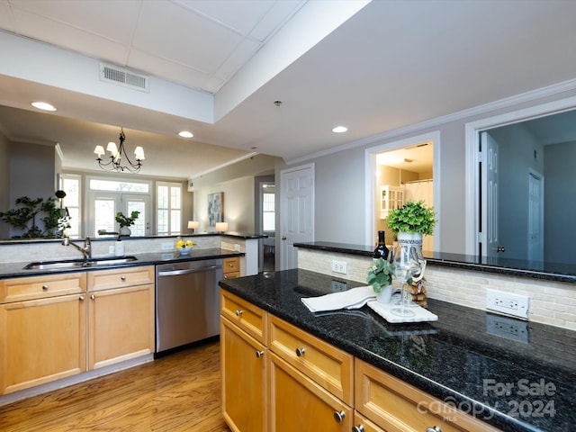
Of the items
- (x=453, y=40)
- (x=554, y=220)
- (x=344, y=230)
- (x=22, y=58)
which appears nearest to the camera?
(x=453, y=40)

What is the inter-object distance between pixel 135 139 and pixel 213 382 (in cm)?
428

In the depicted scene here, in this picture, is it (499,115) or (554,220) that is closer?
(499,115)

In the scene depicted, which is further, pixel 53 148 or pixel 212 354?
pixel 53 148

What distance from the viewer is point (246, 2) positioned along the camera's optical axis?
1547mm

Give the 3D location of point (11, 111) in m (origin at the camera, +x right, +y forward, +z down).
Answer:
(-3.49, 3.35, -1.32)

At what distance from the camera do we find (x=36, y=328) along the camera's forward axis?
6.40 feet

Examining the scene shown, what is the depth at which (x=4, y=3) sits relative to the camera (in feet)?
5.06

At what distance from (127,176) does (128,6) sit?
7451 millimetres

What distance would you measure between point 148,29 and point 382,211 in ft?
13.3

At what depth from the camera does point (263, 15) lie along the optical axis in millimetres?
1650

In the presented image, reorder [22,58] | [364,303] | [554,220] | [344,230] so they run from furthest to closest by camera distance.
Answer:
[554,220], [344,230], [22,58], [364,303]

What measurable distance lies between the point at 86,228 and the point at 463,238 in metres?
8.74

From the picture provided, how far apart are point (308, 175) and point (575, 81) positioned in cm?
289

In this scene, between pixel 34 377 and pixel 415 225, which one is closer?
pixel 415 225

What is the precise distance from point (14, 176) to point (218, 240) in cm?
383

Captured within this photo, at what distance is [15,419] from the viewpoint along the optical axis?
1757mm

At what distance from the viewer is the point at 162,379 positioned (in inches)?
86.4

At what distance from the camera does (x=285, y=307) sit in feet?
3.76

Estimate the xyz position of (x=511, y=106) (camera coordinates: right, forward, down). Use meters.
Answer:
(1.89, 2.24, -0.92)

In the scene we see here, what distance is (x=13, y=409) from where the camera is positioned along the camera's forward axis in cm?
185

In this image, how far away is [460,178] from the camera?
2549mm

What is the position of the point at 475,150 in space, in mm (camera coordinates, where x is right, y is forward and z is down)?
(1739, 2461, -605)
